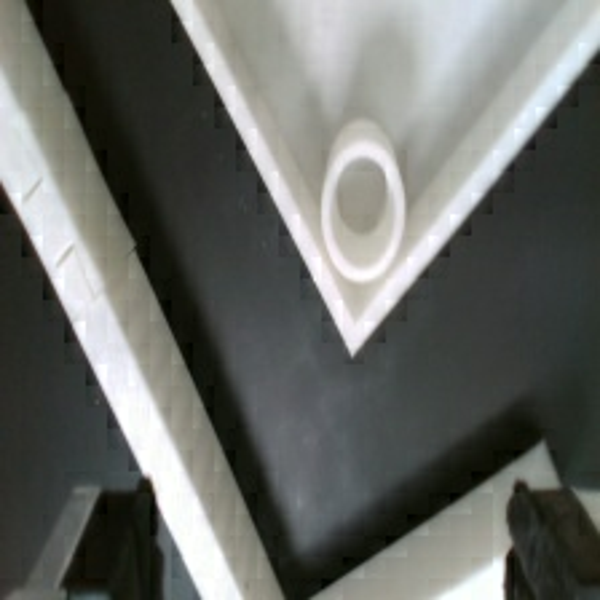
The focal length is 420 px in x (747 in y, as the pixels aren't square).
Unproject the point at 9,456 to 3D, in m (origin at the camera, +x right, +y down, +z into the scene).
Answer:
(-0.171, 0.053, 0.246)

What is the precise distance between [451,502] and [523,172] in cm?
9.9

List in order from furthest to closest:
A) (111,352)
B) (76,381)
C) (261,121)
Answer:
(76,381) > (111,352) > (261,121)

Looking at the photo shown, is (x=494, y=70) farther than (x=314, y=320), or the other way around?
(x=314, y=320)

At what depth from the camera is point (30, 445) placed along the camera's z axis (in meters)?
0.242

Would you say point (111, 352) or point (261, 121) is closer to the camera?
point (261, 121)

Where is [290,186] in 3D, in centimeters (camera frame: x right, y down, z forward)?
(-0.5, -2.5, 16.9)

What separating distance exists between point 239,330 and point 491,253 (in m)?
0.119

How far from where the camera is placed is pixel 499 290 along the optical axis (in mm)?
193

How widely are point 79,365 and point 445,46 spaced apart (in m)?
0.201

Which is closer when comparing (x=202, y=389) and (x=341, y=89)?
(x=341, y=89)

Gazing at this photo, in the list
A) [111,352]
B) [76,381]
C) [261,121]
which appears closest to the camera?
[261,121]

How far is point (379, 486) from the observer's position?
222mm

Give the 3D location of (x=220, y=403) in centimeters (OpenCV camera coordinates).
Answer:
(-4.3, 3.1, 21.9)

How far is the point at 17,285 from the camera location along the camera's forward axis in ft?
0.718

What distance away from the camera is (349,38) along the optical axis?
0.175m

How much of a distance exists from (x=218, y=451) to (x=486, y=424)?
13.5cm

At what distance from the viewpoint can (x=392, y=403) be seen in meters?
0.211

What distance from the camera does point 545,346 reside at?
0.197 metres

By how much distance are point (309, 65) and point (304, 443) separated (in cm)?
10.6

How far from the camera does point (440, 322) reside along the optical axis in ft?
0.655

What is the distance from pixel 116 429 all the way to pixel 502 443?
0.663 feet

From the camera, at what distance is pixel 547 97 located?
14.6 centimetres
